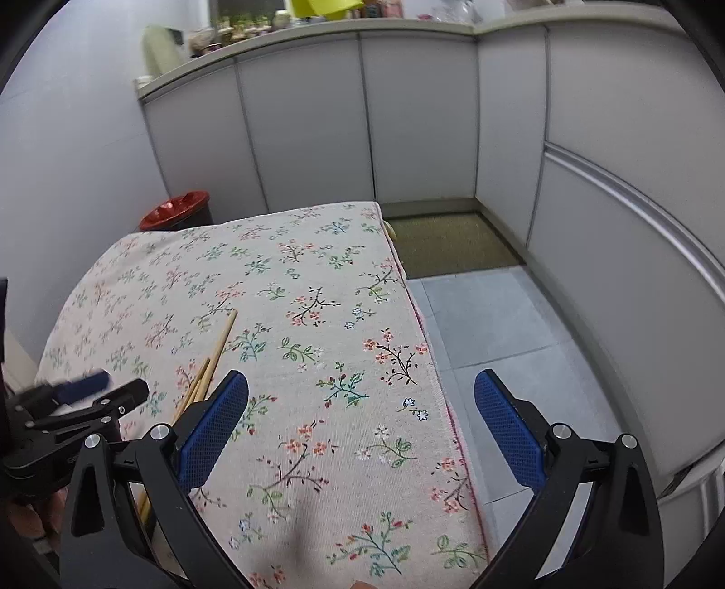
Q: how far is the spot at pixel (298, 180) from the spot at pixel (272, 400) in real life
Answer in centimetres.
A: 86.6 centimetres
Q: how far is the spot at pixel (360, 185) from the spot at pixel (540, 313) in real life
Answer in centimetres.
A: 72.3 centimetres
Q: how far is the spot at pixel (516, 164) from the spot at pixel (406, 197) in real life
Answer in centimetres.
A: 44.0 centimetres
